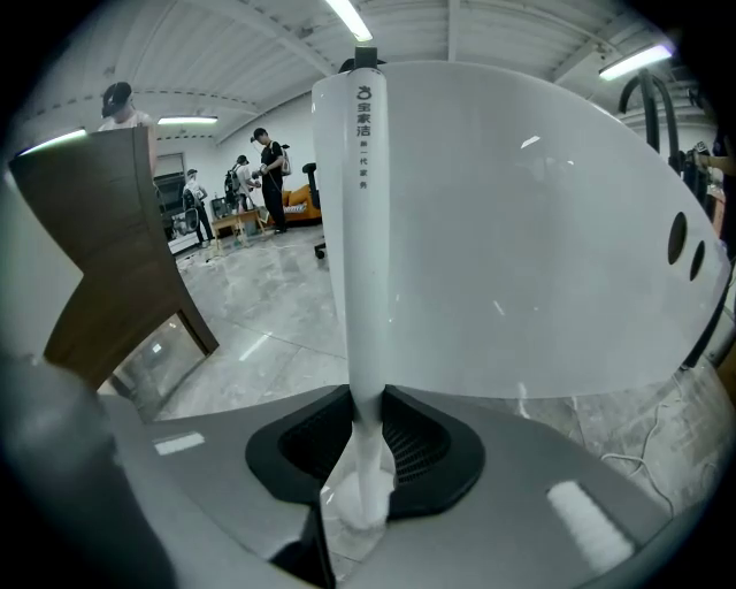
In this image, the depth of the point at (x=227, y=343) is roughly 1.6 ft.
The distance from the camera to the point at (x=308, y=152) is 8.6 ft.
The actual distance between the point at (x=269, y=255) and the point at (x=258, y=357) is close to 4.0 ft.
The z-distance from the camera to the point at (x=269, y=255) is 4.6 ft.
